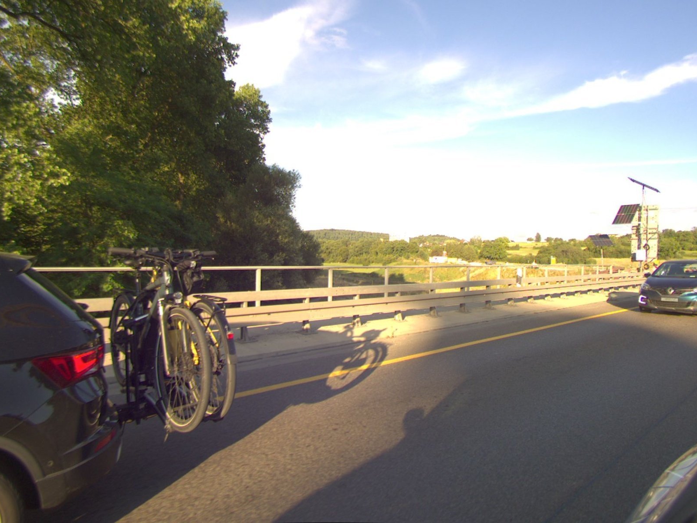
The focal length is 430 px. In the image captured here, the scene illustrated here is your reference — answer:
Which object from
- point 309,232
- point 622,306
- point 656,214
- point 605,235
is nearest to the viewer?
point 622,306

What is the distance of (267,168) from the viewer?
39815mm

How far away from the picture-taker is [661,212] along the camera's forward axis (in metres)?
26.9

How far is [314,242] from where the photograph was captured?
52.1m

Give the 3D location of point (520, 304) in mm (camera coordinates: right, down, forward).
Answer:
(5260, 1276, 13507)

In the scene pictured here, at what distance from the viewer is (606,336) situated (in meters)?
8.74

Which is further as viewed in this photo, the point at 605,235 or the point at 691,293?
the point at 605,235

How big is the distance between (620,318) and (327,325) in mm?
7753

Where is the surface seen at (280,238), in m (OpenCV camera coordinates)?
(-5.97, -1.92, 37.36)

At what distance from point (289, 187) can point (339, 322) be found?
120 ft

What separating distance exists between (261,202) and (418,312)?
1317 inches

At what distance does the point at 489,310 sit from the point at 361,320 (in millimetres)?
4658

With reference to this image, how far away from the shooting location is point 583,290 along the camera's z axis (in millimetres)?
19355

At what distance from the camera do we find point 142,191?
79.7ft

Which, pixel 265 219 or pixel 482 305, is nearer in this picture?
pixel 482 305

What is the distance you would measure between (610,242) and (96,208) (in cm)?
3077

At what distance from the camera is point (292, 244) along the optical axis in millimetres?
40182

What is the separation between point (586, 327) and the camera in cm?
976

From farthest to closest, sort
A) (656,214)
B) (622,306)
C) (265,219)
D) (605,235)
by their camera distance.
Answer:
1. (265,219)
2. (605,235)
3. (656,214)
4. (622,306)

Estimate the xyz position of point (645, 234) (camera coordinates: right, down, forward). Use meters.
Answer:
(18.11, -1.60, 27.19)

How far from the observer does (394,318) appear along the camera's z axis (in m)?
9.99

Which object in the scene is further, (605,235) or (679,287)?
(605,235)

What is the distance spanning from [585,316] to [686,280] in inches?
125
